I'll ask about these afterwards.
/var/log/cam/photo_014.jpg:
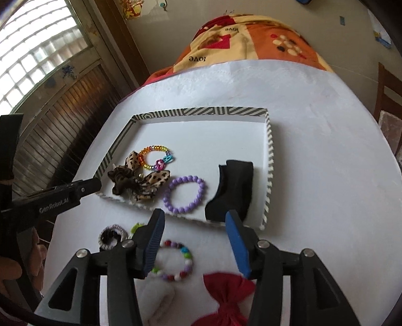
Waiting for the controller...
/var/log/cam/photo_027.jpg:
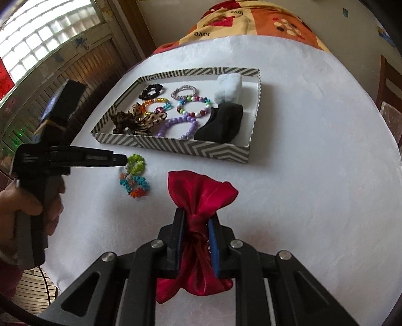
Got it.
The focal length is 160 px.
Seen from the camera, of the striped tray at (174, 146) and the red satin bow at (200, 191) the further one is the striped tray.
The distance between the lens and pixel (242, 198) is 18 centimetres.
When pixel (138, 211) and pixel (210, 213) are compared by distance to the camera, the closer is pixel (210, 213).
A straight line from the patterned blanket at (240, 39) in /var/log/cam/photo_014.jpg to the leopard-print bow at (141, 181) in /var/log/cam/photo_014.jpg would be 52 centimetres long.
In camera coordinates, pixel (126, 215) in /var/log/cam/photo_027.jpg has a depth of 20 centimetres.
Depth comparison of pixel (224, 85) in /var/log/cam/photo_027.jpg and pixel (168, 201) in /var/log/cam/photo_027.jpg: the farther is pixel (224, 85) in /var/log/cam/photo_027.jpg.
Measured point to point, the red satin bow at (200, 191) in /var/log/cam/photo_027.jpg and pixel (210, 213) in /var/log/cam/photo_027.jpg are 2 centimetres apart.
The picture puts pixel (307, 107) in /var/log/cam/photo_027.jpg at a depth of 24 centimetres.
